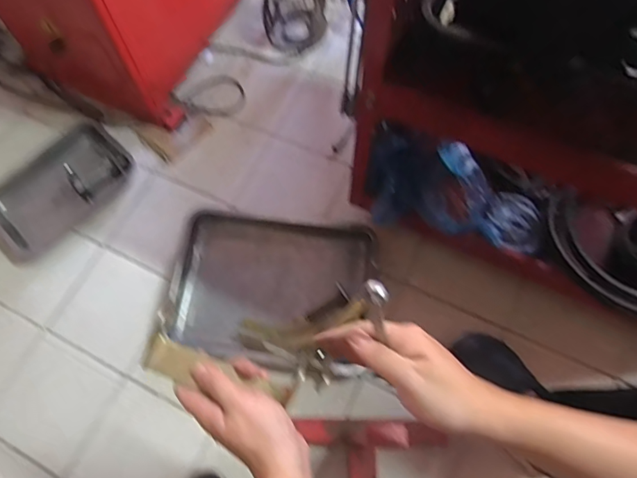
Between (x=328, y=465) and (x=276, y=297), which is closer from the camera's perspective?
(x=328, y=465)

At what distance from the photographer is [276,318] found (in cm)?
90.7

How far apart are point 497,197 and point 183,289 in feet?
2.021

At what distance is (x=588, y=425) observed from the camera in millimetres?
329

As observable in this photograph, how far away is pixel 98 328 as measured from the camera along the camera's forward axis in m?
0.883

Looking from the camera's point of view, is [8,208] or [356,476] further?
[8,208]

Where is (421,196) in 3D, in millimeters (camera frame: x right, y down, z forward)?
(175, -74, 816)

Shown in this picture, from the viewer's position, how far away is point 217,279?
92.3 cm

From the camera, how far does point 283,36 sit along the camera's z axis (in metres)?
1.132

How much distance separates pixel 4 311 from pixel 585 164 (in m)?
1.026

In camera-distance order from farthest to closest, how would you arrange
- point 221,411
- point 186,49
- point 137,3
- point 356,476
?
point 186,49 → point 137,3 → point 356,476 → point 221,411

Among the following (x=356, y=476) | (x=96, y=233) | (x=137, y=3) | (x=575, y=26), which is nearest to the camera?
(x=575, y=26)

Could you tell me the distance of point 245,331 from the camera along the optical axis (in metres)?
0.887

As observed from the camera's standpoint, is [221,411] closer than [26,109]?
Yes

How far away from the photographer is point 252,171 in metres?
0.995

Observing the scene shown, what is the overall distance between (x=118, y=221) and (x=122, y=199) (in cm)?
5.1

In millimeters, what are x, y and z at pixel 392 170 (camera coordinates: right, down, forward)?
(126, -119, 819)

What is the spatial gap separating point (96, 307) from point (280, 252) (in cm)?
38.4

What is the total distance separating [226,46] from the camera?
113.1 cm

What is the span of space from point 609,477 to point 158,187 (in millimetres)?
896

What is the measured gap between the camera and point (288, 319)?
90.6cm

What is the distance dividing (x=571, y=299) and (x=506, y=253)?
0.499 feet

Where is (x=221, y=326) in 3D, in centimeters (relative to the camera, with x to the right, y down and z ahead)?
(-18.8, 16.9, 88.9)
